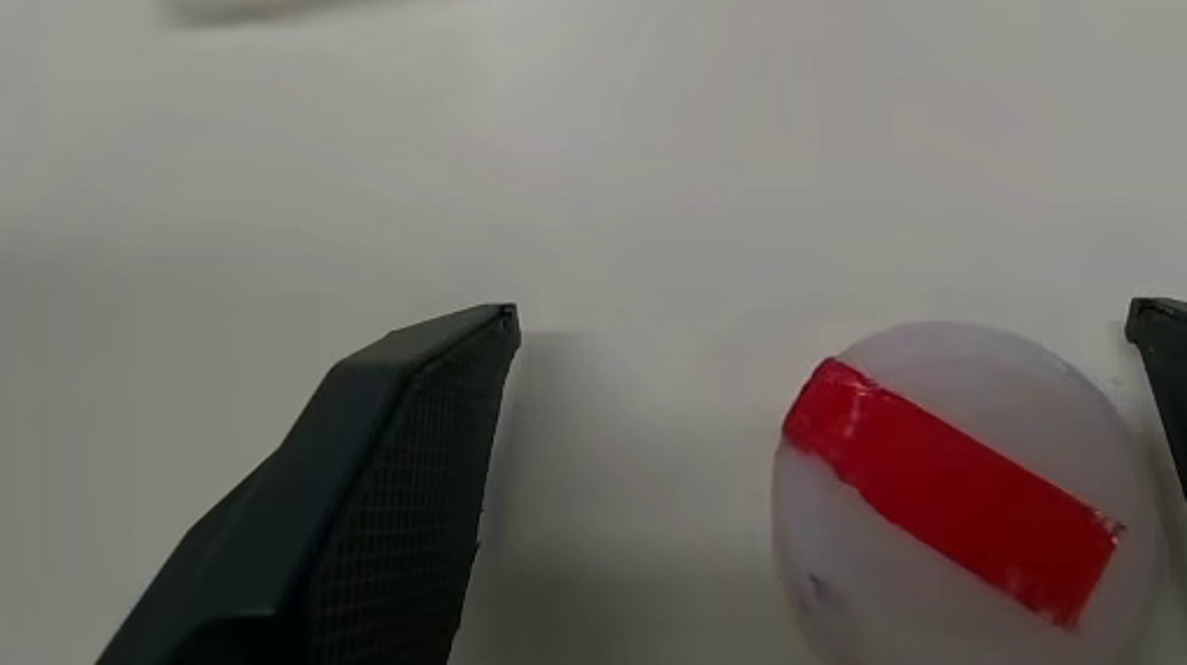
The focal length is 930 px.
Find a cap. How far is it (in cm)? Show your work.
Location: (967, 528)
Edges: (776, 530), (1160, 530)
Size in pixels = 1160 - 776 = 384 px
True size ~ 3.5 cm
Depth = focal length * true size / size in pixels = 930 * 3.5 / 384 = 8.5 cm
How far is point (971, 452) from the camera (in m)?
0.082
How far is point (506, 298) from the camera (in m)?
0.109
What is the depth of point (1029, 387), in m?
0.088
